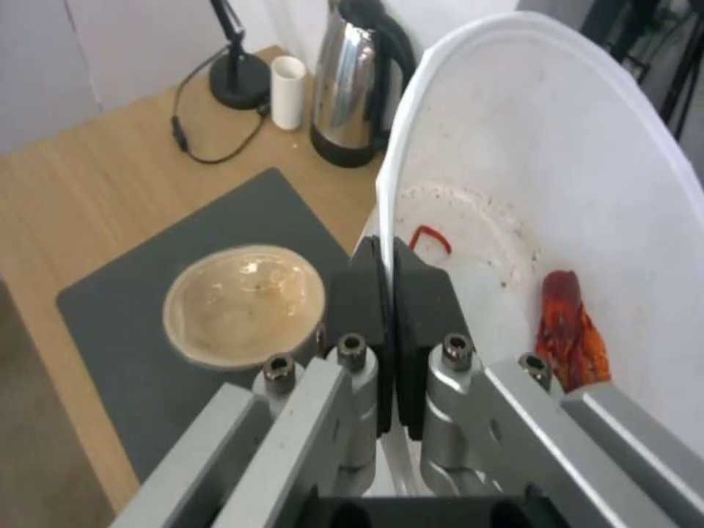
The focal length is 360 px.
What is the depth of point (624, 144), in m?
0.197
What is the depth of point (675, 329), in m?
0.191
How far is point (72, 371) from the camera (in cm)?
47.1
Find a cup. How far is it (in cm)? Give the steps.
Position in the image: (287, 68)
Endpoints: (271, 93), (304, 93)
Apparent size = 304 - 271 = 33 px
True size ≈ 6.8 cm
Depth = focal length · true size / apparent size = 360 · 6.8 / 33 = 74.2 cm
